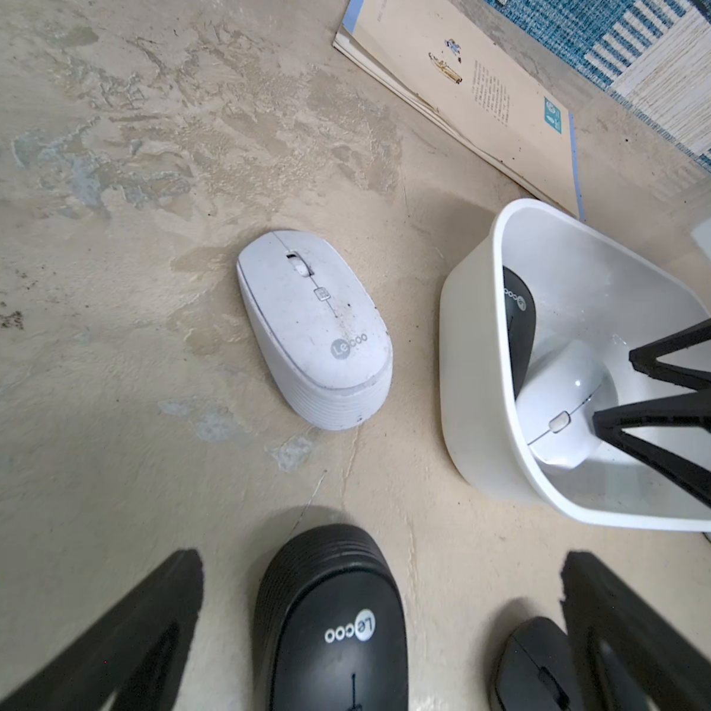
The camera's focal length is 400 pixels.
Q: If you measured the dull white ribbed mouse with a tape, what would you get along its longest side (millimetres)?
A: About 98 millimeters.
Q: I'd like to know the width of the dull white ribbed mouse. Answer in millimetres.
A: 58 millimeters, roughly.
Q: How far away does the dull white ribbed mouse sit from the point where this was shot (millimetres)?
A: The camera is 177 millimeters from the dull white ribbed mouse.
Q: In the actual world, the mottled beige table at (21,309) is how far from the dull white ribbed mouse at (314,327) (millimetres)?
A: About 109 millimeters apart.
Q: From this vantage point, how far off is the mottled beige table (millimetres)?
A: 149 millimeters, roughly.
